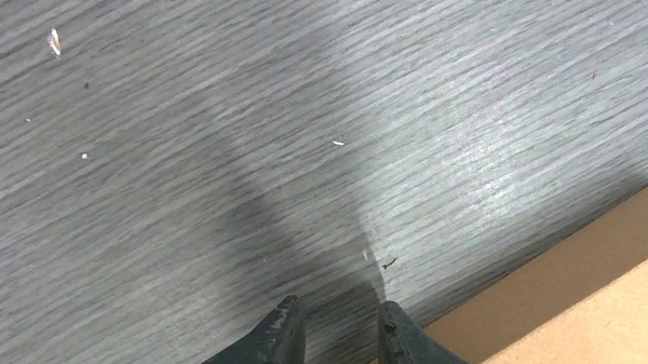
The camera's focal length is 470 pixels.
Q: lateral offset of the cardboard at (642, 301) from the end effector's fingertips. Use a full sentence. Measured left/right from the fingertips, the cardboard at (642, 301) sits 8.7 cm right.
